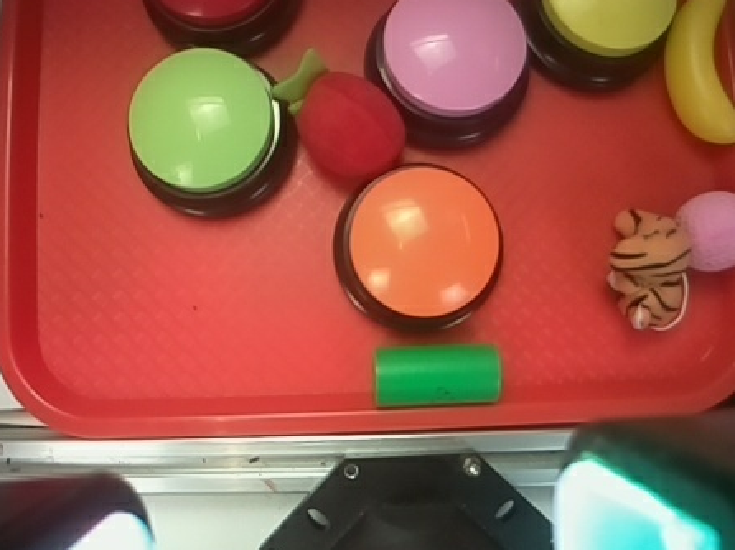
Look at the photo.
Suppose a gap were cut just big enough for the fuzzy pink ball at pixel x=720, y=231 to drop through. Could the orange button at pixel x=424, y=239 be dropped through it?
no
Is it accurate to tell a viewer of this photo that the orange button at pixel x=424, y=239 sits on the left side of the fuzzy pink ball at pixel x=720, y=231?
yes
Would a robot that believes the small plush tiger at pixel x=651, y=262 is further left than the orange button at pixel x=424, y=239 in this view be mistaken?
yes
Suppose the small plush tiger at pixel x=651, y=262 and a cup placed at the exact middle of the image trade positions. Which way does the small plush tiger at pixel x=651, y=262 travel, right or left?
left
After spinning the image a half circle, would the red tray at pixel x=81, y=356 lie left or right of centre?
right
